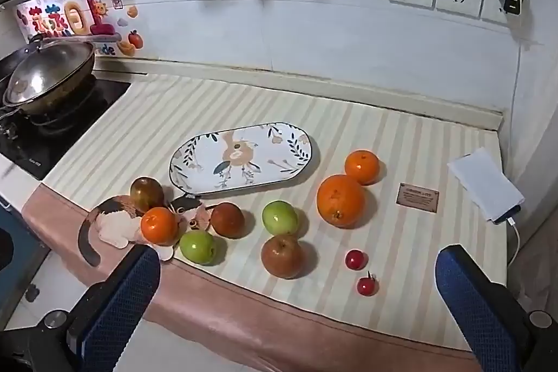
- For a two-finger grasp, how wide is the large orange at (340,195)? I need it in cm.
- Best guess: 7.5 centimetres.
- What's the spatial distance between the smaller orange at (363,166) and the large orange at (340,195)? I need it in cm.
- Approximately 9.8 centimetres.
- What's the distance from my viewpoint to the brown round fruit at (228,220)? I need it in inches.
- Roughly 20.2 inches.
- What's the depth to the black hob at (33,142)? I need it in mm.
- I'd estimate 760 millimetres.
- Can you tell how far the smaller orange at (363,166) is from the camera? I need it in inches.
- Looks like 22.6 inches.
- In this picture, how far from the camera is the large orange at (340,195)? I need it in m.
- Somewhere near 0.500 metres.
